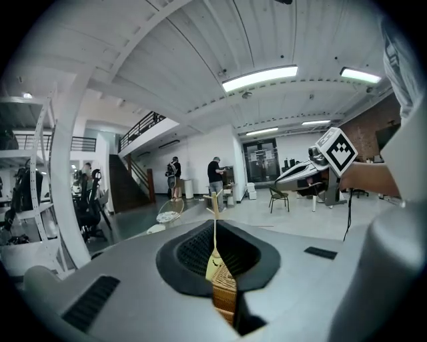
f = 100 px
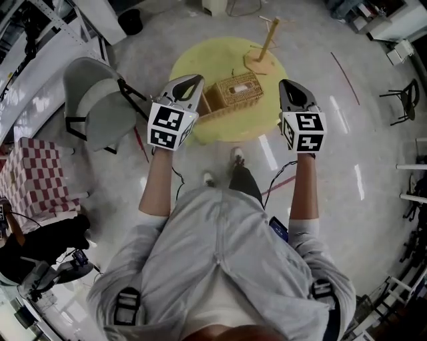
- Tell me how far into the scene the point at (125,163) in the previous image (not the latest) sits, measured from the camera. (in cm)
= 439
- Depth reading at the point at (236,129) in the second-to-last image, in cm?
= 396
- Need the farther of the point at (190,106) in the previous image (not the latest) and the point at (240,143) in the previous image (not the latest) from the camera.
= point at (240,143) in the previous image (not the latest)
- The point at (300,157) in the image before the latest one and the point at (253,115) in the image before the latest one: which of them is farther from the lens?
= point at (300,157) in the image before the latest one
